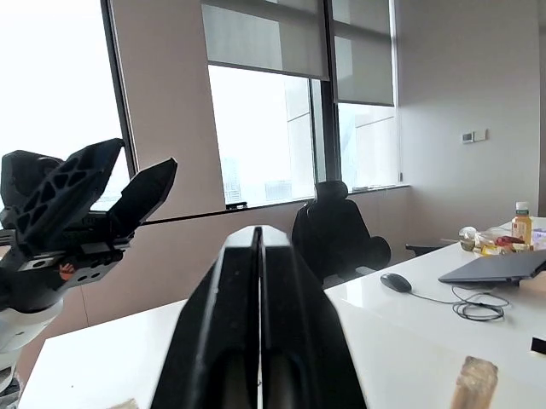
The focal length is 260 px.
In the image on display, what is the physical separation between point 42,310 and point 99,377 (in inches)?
17.64

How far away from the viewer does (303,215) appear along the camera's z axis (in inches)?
62.65

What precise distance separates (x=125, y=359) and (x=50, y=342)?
0.278m

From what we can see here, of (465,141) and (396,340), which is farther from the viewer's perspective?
(465,141)

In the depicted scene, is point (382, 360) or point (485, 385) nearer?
point (485, 385)

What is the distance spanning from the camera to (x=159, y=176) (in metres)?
0.223

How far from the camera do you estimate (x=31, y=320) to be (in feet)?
0.690

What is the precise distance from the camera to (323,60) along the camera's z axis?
2.013m

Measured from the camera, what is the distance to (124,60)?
1335 mm

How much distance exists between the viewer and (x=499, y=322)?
1.940ft

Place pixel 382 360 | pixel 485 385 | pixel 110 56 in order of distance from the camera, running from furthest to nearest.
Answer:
pixel 110 56, pixel 382 360, pixel 485 385

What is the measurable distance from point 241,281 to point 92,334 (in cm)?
85.6

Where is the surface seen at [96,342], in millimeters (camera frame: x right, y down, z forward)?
(-440, 322, 674)

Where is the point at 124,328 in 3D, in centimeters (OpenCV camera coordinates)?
(-39.8, 30.9, 73.5)

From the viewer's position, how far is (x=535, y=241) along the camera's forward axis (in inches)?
37.89

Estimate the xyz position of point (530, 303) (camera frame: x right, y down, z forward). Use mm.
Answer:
(669, 214, 648)

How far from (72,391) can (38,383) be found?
0.326 feet

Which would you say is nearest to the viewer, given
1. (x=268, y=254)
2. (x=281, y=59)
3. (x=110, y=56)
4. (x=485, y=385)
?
(x=268, y=254)

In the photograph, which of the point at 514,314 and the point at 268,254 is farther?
the point at 514,314

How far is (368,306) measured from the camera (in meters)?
0.724

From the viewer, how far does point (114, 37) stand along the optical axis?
51.53 inches

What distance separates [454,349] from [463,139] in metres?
2.042

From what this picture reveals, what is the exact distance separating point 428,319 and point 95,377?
76.5 centimetres
